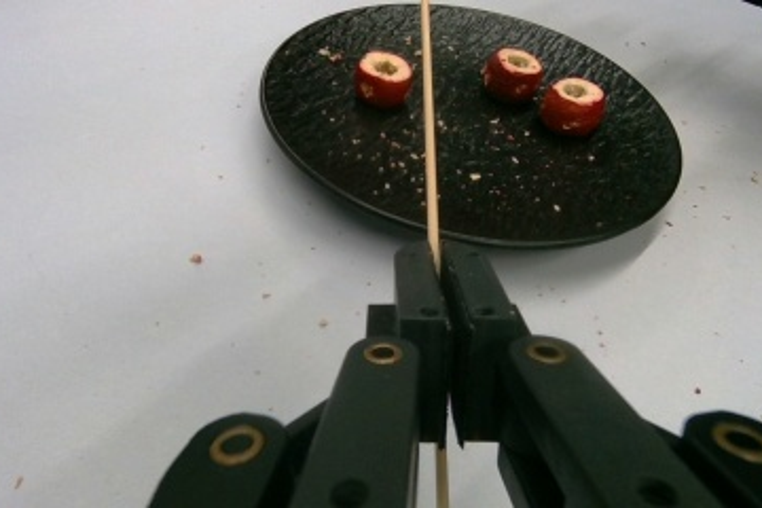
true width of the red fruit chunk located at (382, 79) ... 27mm
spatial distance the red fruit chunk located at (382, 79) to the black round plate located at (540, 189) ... 93mm
